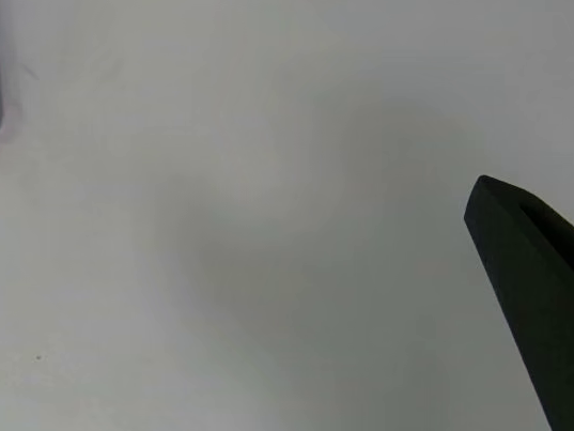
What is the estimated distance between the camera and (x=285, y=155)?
1.011 ft

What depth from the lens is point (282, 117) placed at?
312mm

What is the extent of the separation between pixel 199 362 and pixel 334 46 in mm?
151

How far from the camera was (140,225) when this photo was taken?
0.295 metres

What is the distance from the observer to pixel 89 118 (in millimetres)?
304

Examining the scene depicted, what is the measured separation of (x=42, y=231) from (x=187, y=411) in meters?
0.099

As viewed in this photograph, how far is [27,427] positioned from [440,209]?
0.195 meters

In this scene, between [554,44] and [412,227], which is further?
[554,44]

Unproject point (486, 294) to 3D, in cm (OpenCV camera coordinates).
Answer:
(7.9, 3.2, 30.3)

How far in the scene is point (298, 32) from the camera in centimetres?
32.1

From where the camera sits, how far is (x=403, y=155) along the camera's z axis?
1.028 feet

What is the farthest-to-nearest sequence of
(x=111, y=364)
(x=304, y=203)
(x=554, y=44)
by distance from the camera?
(x=554, y=44), (x=304, y=203), (x=111, y=364)

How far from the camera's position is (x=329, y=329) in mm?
293

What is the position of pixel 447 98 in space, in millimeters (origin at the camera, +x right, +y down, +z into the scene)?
(67, -50, 321)

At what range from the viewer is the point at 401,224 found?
30.6 cm

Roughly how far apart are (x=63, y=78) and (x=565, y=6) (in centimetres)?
22.4

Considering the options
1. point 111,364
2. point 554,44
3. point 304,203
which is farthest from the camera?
point 554,44

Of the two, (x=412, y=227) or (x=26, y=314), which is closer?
(x=26, y=314)

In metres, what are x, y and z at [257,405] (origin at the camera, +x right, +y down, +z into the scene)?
(-0.013, 0.077, 0.283)

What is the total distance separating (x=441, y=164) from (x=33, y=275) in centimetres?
18.1

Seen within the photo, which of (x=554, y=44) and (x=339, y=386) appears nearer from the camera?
(x=339, y=386)

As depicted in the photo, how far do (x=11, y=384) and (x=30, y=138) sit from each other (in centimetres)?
10.9

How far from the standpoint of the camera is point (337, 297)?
0.297 meters
